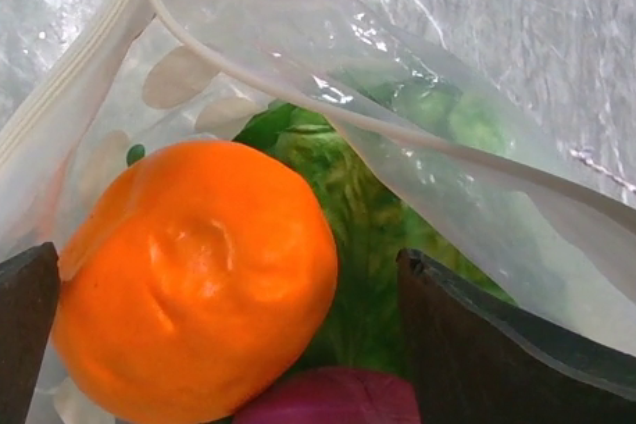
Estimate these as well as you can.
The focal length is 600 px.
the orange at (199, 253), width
About 6.5 cm, judging by the image.
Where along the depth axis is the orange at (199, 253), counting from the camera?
The orange at (199, 253) sits about 14.3 cm away.
